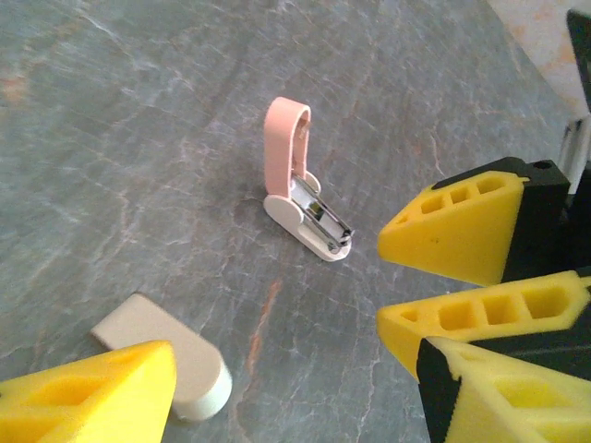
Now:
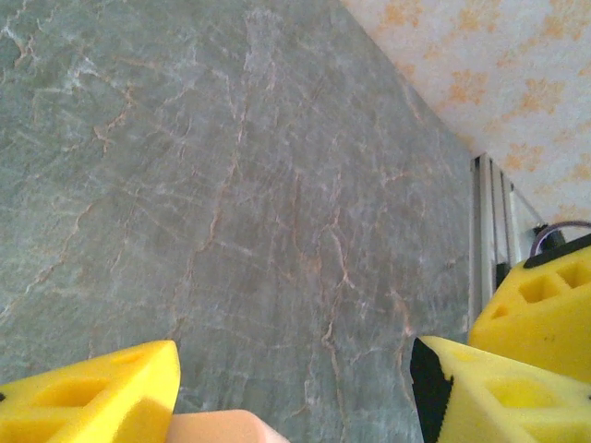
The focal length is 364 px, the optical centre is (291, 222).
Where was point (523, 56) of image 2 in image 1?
out of view
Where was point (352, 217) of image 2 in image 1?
[447, 129]
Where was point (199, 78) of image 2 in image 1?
[349, 15]
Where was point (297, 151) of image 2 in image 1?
[411, 75]
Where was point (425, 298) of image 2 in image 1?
hidden
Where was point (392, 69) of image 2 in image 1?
[501, 27]
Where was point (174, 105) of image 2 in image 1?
[334, 30]
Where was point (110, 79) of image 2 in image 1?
[299, 8]
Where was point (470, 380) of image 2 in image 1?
on the gripper
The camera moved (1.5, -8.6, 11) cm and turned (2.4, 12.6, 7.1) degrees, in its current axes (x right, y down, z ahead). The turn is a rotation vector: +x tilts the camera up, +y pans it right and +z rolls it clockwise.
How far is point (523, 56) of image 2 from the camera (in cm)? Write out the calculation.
Same point in image 1: out of view, so can't triangulate
Depth by eye ≈ 44.2 cm
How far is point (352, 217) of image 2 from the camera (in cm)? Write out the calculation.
Same point in image 1: (447, 129)
Lens distortion: small
Corrected for the turn = (447, 129) rotated by (-2.4, -12.6, -7.1) degrees = (348, 138)
Shift in y = 138 - 217 = -79 px
Pixels from centre = 138 - 222 = -84 px
Depth = (focal length × move down - pixels from centre × move ahead) / shift = (364 × (-8.6) - (-84) × 11) / (-79) = (-3130.4 - (-924)) / (-79) = -2206.4 / (-79) = 27.9 cm
